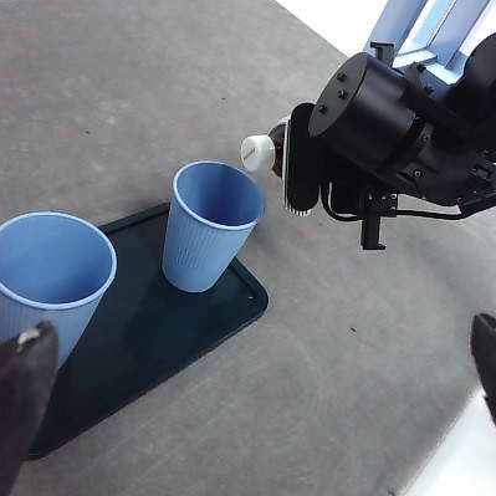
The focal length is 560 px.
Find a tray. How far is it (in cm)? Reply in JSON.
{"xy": [151, 328], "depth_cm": 49.5}
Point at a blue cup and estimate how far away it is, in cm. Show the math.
Position in the image: (216, 209)
Opposite edges: (204, 290), (223, 163)
Apparent span = √((223 - 204)² + (290 - 163)²) = 128 px
Physical span ≈ 12.3 cm
Depth = focal length · physical span / apparent span = 560 · 12.3 / 128 = 53.8 cm
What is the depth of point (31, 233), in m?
0.403
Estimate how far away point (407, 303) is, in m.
0.648
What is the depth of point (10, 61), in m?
0.693
